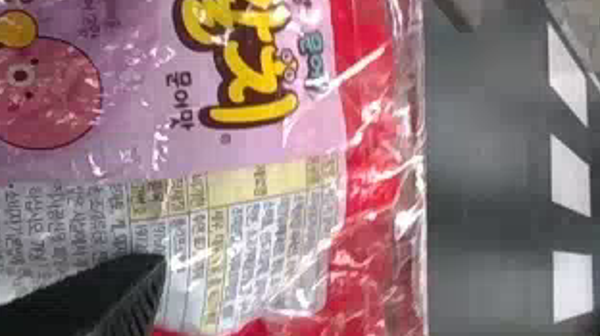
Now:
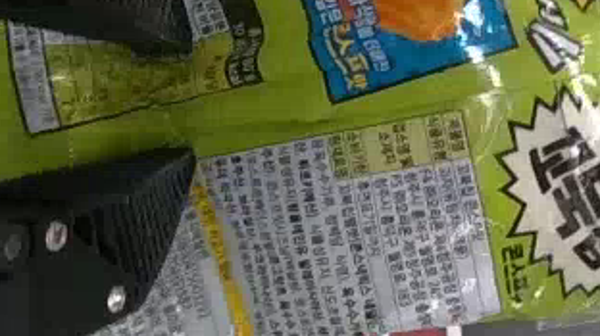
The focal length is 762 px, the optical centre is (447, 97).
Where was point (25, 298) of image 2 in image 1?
on the gripper
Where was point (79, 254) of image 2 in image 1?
out of view
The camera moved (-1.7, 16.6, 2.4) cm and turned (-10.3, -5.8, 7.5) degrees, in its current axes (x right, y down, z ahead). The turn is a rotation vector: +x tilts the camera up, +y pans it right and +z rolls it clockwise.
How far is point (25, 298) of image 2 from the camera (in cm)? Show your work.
Same point in image 1: it moves with the camera, so can't triangulate
Estimated depth ≈ 11.4 cm
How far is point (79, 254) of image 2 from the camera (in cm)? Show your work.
Same point in image 1: out of view, so can't triangulate
Estimated depth ≈ 12.3 cm
